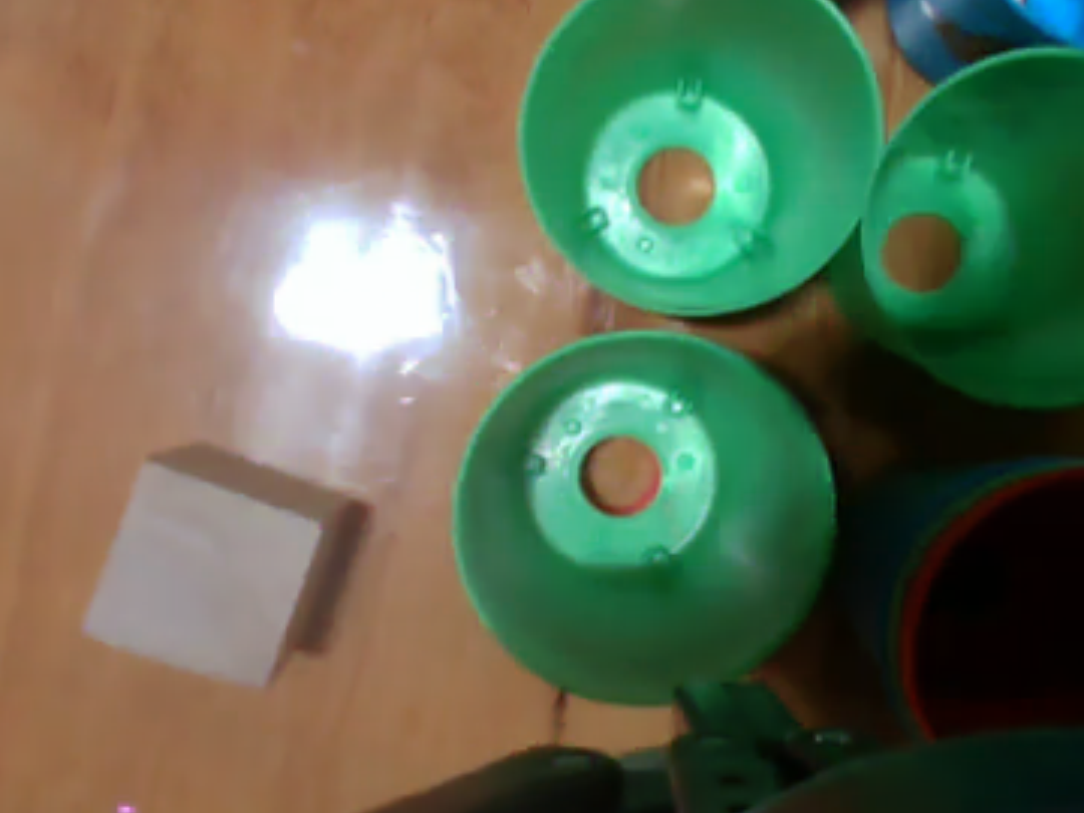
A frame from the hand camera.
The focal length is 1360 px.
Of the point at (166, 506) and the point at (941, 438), the point at (166, 506) is higher.
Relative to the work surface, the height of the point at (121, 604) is 5.3 cm.
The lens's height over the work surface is 38.7 cm.
